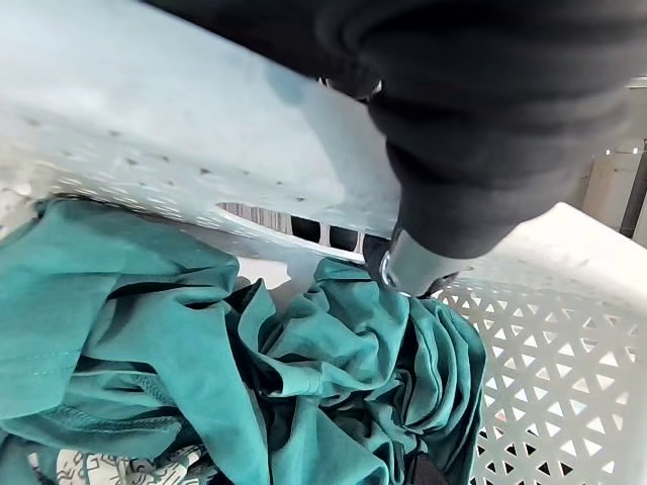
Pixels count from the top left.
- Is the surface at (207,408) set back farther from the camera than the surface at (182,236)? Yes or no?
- no
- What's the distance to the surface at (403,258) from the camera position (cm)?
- Its depth is about 8.2 cm.
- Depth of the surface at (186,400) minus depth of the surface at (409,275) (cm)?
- Just about 4.1 cm.
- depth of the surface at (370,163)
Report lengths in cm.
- It's about 6.7 cm away.
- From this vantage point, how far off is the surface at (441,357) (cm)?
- I'd estimate 19.1 cm.
